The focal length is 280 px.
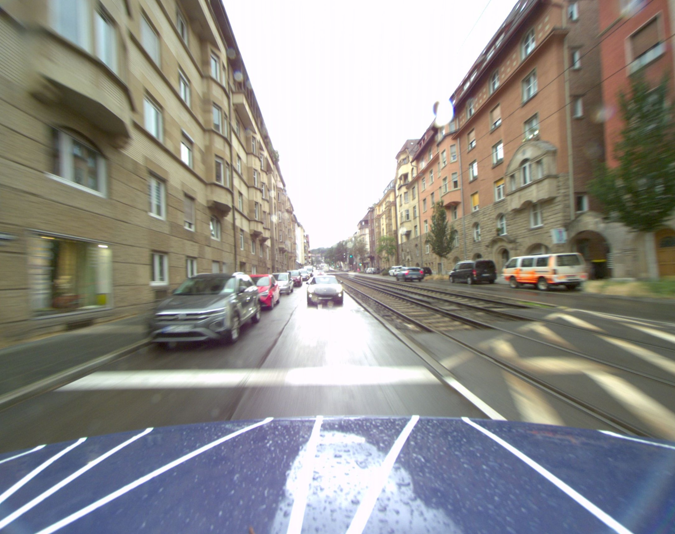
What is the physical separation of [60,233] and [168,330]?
459 cm

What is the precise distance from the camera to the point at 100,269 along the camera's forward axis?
330 inches

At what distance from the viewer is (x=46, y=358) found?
204 inches

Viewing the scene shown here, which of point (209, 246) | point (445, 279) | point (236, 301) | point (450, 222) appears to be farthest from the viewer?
point (450, 222)

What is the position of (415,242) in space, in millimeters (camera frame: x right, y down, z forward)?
(13135, -4050, 49627)

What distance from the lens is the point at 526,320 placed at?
8072mm

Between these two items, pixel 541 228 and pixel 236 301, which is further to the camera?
pixel 541 228

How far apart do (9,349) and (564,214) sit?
26.9 metres

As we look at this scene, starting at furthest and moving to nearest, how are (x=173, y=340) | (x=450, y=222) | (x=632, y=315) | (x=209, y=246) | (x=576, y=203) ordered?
(x=450, y=222) > (x=576, y=203) > (x=209, y=246) > (x=632, y=315) > (x=173, y=340)

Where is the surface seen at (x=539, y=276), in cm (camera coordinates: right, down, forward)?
(1089, 55, 1612)

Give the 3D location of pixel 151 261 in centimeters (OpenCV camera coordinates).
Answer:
(-796, -22, 1164)

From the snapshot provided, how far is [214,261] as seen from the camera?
56.1 feet

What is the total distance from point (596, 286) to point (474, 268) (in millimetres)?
8978

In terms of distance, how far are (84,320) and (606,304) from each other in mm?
16796

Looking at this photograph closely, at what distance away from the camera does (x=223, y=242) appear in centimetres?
1904

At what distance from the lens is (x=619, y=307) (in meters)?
9.81

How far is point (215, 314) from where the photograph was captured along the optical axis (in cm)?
558

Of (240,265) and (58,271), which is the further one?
(240,265)

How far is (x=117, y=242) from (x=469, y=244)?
31874mm

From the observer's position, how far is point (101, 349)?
19.1ft

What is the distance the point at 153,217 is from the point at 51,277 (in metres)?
4.02

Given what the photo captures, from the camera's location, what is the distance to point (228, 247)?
19.9 meters
